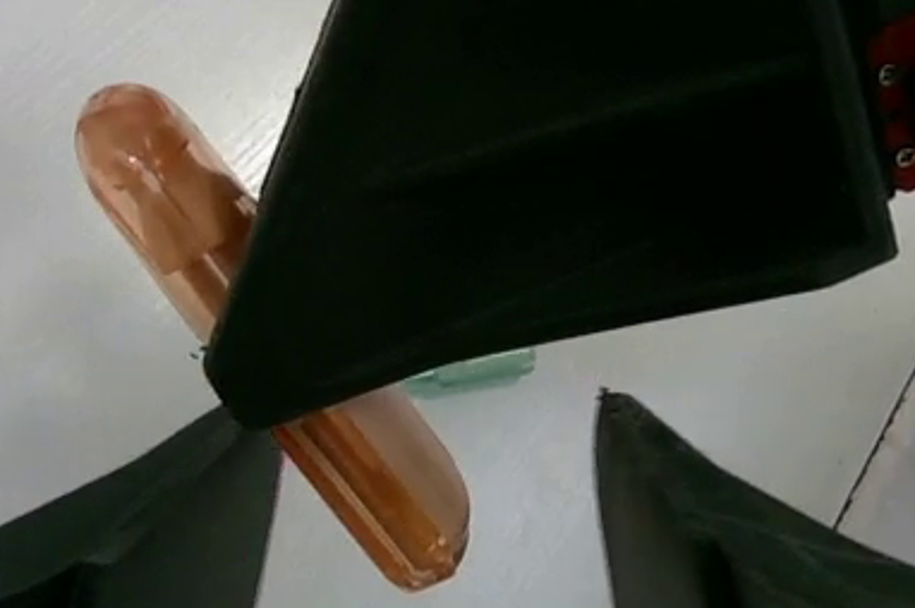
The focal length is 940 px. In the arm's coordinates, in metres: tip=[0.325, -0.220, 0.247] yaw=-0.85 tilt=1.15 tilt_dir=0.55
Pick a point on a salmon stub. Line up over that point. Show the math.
Salmon stub: pixel (382, 482)
Where the gripper would land: (226, 485)
Error right in the image ≈ -0.010 m, after correcting for the viewing angle (in raw pixels, the point is right of the landing spot)
Error up in the image ≈ -0.011 m
Image right, in the arm's axes = (cos(yaw), sin(yaw)) = (cos(-0.85), sin(-0.85)) = (0.660, -0.751)
Image up, in the arm's axes = (-sin(yaw), cos(yaw)) = (0.751, 0.660)
Move = error right × image right + error up × image up = -0.010 × (0.660, -0.751) + (-0.011) × (0.751, 0.660) = (-0.015, 0.000) m
Target = tip + move = (0.325, -0.220) + (-0.015, 0.000) = (0.310, -0.220) m
Length of the move = √((-0.015)² + 0.000²) = 0.015 m
Already lined up (within 0.02 m)? 0.015 < 0.02, so yes
